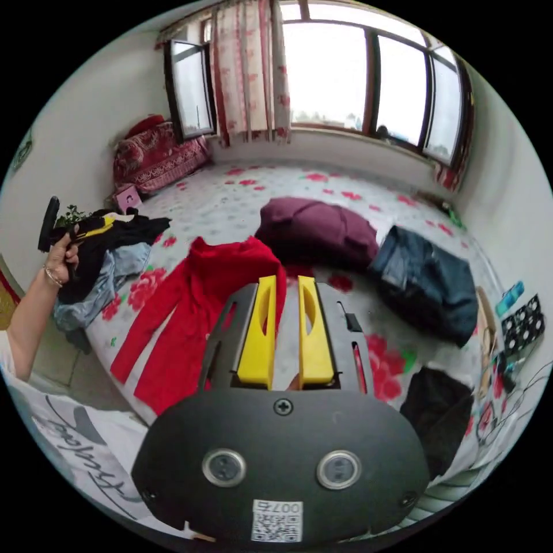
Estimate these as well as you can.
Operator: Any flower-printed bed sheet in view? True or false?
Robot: True.
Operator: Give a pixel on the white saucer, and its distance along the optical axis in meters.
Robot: Not in view.
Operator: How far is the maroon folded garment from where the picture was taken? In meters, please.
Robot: About 0.58m.
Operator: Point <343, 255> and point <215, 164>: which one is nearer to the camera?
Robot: Point <343, 255>.
